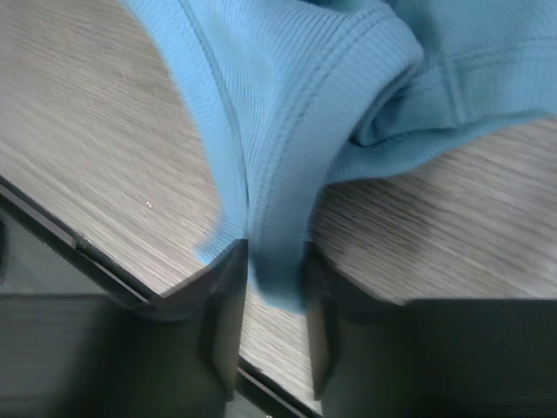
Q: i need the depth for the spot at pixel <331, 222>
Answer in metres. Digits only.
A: 0.151
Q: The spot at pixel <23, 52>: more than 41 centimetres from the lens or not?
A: no
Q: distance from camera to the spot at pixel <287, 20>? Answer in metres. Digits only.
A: 0.110
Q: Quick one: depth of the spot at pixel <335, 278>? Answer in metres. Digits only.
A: 0.097
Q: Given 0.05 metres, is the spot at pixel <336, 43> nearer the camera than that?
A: no
